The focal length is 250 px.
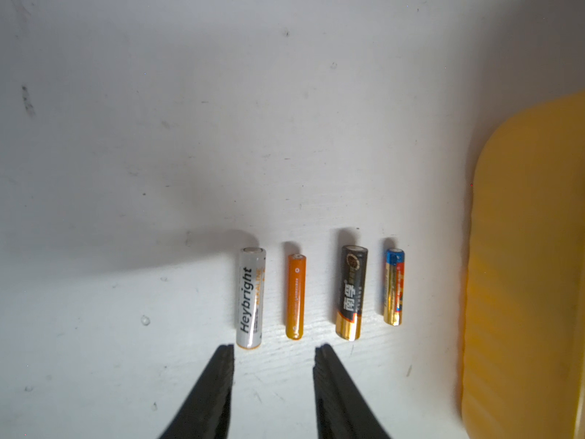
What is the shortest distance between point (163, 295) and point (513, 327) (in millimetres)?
188

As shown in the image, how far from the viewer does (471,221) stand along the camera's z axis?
161mm

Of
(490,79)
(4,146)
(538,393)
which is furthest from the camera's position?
(490,79)

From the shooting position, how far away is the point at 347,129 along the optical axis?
136mm

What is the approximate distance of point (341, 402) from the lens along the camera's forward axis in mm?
67

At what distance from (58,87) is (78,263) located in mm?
76

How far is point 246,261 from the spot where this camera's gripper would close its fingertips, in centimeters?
4.3

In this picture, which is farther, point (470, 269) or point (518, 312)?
point (470, 269)

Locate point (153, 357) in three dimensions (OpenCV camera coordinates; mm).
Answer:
(-76, 70, 129)

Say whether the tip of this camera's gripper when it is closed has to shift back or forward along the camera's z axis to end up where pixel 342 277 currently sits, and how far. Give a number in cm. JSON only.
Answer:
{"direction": "forward", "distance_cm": 4.4}

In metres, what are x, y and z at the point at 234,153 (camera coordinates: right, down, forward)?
(-0.030, -0.032, 0.124)

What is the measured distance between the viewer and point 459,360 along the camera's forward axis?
180 mm

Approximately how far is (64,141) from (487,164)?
221mm

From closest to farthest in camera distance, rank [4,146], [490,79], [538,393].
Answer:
1. [4,146]
2. [538,393]
3. [490,79]

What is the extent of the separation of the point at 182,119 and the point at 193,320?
0.322 feet

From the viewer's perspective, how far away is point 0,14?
9.3cm

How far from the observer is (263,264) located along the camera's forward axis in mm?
125

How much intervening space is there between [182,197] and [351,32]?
11.9 cm

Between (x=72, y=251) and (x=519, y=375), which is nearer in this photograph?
(x=72, y=251)

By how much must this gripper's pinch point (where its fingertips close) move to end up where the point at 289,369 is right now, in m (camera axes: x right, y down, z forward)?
(0.004, 0.036, 0.054)

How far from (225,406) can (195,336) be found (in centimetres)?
5.8

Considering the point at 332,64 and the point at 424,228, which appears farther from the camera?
the point at 424,228

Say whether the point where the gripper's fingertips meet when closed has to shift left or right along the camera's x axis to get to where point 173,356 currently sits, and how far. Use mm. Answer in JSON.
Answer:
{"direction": "left", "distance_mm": 59}

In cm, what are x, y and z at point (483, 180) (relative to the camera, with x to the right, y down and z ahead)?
(11.1, -2.1, 15.1)

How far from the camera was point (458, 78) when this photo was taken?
5.80 inches

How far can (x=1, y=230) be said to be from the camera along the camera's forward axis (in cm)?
10.4

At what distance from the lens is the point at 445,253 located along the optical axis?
164 millimetres
